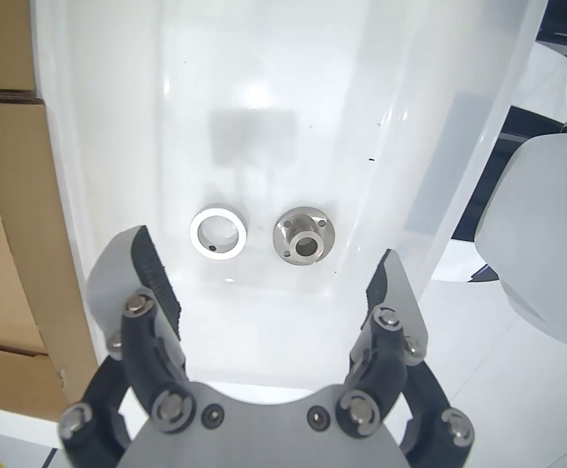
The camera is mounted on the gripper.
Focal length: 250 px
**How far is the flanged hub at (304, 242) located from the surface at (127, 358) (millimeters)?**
166

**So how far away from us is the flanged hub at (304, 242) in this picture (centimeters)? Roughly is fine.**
22

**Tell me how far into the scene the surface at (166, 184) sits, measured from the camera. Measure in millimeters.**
207

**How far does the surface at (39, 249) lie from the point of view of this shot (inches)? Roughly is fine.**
7

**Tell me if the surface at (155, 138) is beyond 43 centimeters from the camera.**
No

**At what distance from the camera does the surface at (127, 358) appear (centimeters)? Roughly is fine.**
7

